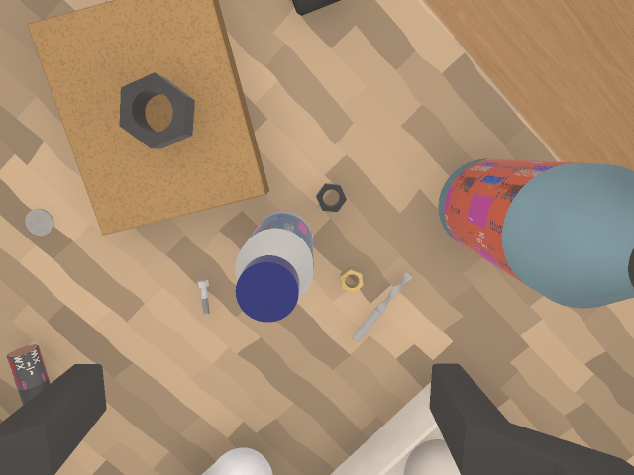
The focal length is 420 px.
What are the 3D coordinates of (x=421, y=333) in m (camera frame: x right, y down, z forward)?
(0.084, 0.077, 0.338)

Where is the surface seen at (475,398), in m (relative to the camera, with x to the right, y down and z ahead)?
(0.034, 0.035, 0.091)

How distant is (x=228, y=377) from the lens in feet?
1.127

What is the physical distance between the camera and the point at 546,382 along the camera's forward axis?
0.348m

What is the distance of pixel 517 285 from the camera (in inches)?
13.01

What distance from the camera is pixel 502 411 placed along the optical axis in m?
0.352

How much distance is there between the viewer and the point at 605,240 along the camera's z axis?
16.2 centimetres

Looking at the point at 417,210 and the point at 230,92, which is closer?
the point at 230,92

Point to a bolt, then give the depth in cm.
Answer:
(204,295), 32.3 cm

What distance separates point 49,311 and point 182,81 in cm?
21.0

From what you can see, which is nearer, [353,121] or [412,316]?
[353,121]

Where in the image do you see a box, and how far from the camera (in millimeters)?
(131, 52), 265 millimeters

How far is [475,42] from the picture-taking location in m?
0.986

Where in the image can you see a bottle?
(274,266)

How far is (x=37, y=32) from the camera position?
0.262 metres

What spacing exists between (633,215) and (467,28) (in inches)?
38.40

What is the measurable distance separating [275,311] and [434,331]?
18.1 cm

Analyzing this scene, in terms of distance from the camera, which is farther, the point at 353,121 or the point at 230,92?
the point at 353,121

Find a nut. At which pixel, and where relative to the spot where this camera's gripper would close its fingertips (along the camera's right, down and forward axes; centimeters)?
(137, 108), offset (-9.9, -11.8, 15.3)

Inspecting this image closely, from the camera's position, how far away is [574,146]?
103.7cm

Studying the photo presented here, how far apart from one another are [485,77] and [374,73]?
79mm
